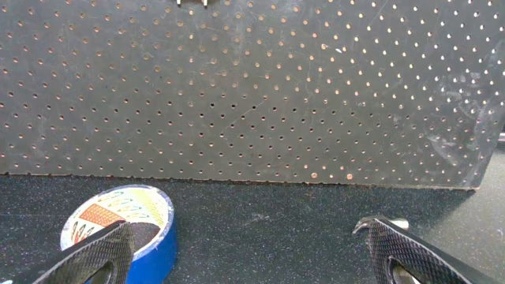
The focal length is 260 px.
### After exchanging the two side halves of this picture, would the left half contain the tape roll at (137, 203)?
no

### If the gripper was sweeping rightward in the camera view to line up with the tape roll at (137, 203) and stopped now, which describes its error, overshot or stopped short?
overshot

